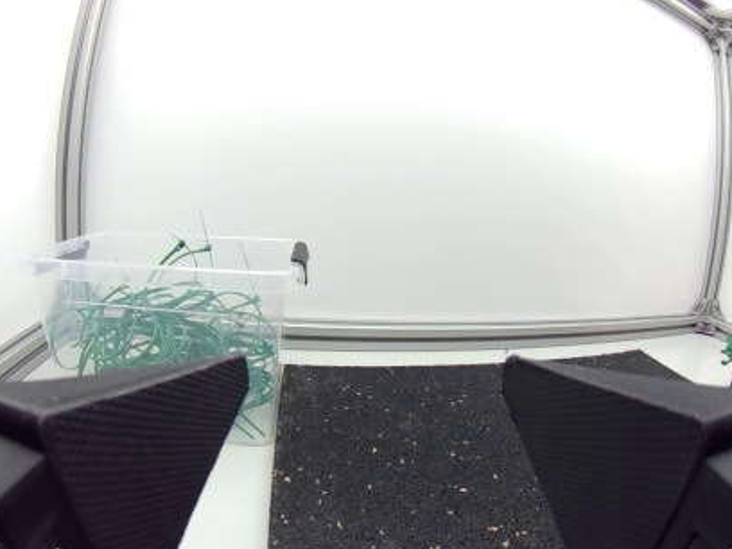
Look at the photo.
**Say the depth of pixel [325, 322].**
606mm.

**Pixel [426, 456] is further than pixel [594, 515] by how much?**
229mm.

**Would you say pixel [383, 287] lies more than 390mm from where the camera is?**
Yep.

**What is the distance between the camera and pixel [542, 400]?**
81mm.

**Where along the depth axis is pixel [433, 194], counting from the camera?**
602mm.

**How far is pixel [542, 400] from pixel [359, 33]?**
598mm.

